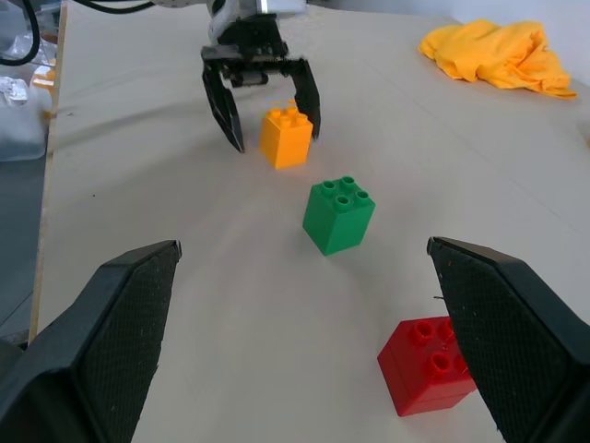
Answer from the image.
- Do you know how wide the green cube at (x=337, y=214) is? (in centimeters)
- Approximately 4.9cm.
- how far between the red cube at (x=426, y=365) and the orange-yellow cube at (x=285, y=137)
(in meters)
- Approximately 0.204m.
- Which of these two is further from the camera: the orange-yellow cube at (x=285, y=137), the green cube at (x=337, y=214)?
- The orange-yellow cube.
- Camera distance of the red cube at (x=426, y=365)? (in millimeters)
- Approximately 158mm.
